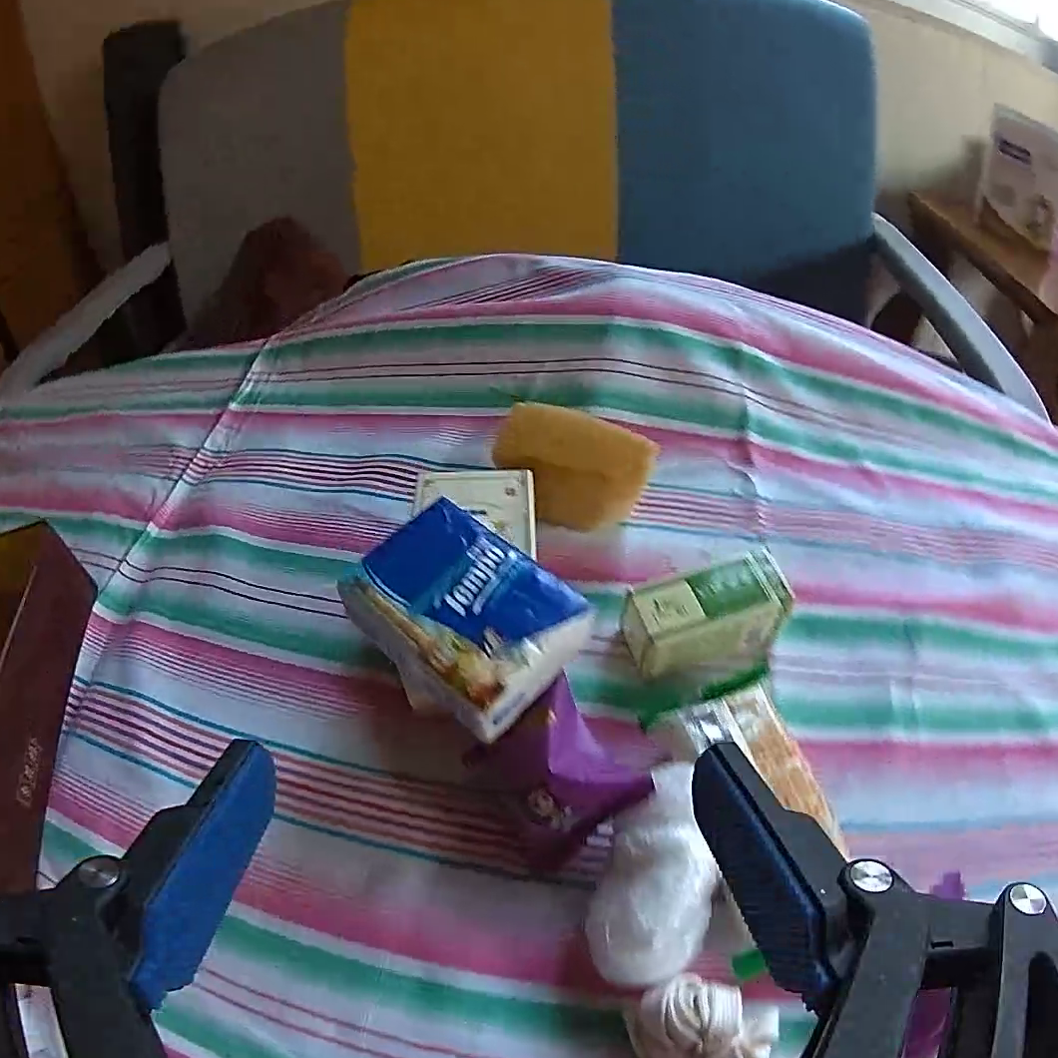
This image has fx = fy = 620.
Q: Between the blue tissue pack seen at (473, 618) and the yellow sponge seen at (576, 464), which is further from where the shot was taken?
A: the yellow sponge
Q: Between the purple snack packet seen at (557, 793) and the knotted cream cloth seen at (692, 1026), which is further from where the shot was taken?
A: the purple snack packet
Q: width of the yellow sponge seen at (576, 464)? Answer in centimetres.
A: approx. 6.8 centimetres
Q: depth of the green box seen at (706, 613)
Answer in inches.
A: approx. 8.4 inches
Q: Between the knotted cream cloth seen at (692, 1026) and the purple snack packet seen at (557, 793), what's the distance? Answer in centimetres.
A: approx. 8.5 centimetres
